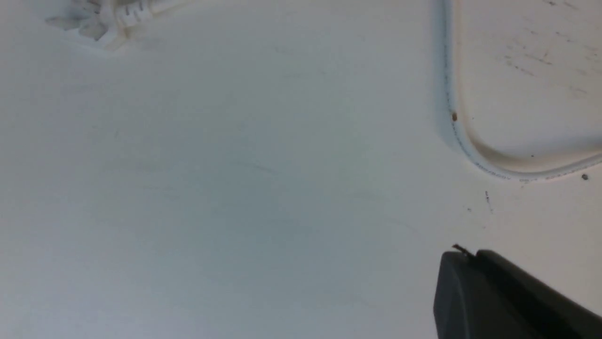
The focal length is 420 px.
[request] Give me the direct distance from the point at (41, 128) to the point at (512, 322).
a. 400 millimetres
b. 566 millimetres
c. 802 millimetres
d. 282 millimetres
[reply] d
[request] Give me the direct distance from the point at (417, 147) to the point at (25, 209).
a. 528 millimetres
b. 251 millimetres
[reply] b
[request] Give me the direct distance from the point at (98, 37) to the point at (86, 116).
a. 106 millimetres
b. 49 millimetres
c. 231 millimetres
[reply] b
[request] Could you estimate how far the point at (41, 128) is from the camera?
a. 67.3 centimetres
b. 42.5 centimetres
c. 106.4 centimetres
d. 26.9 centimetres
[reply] d
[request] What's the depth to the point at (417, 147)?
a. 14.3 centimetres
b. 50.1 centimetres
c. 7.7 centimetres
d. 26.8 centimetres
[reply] d
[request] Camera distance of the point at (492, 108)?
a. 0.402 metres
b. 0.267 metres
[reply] b
